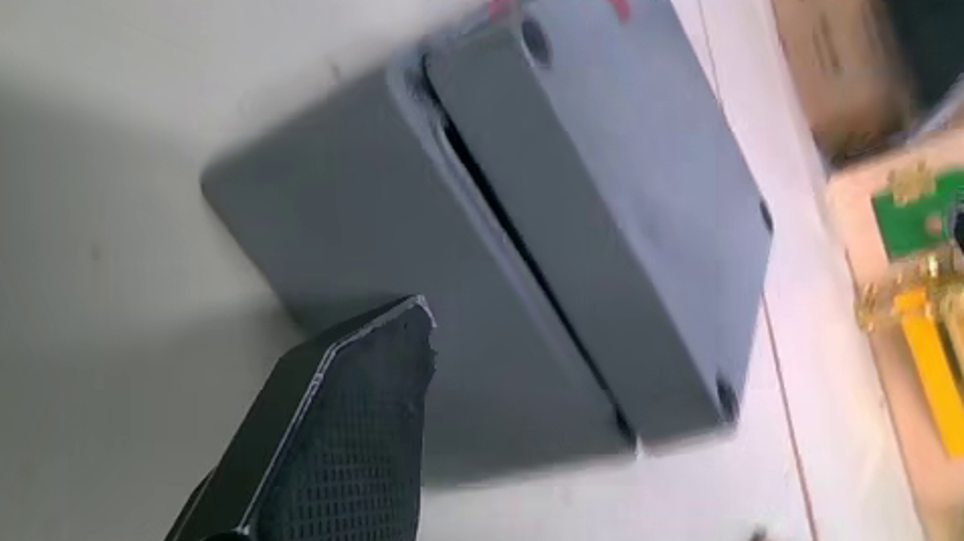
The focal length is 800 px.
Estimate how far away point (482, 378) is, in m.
0.11
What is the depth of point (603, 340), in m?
0.10
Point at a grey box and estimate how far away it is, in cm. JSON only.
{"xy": [538, 172], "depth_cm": 9.8}
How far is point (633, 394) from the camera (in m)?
0.11
